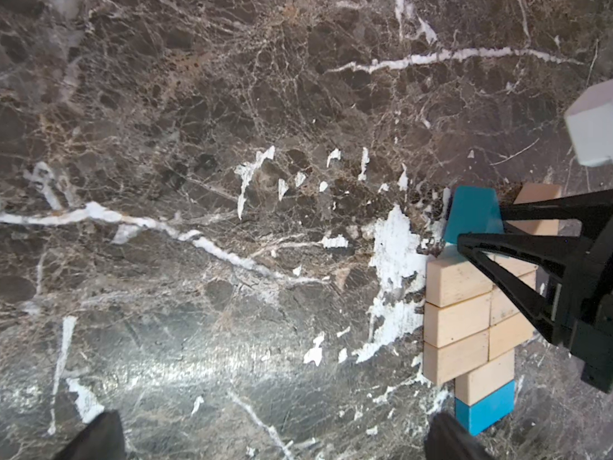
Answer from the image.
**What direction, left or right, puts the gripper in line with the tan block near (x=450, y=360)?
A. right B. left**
A

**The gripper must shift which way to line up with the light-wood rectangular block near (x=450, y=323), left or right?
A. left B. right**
B

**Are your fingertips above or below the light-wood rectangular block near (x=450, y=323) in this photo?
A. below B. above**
A

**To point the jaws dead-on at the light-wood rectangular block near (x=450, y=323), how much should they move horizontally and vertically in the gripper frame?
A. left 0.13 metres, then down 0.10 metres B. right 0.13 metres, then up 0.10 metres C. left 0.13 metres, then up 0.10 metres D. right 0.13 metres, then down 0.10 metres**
D

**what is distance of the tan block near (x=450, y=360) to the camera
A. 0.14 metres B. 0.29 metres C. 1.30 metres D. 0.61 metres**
B

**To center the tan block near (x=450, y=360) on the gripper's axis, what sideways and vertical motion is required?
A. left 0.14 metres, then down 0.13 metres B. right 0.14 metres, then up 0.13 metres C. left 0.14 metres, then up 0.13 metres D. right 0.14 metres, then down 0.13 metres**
D

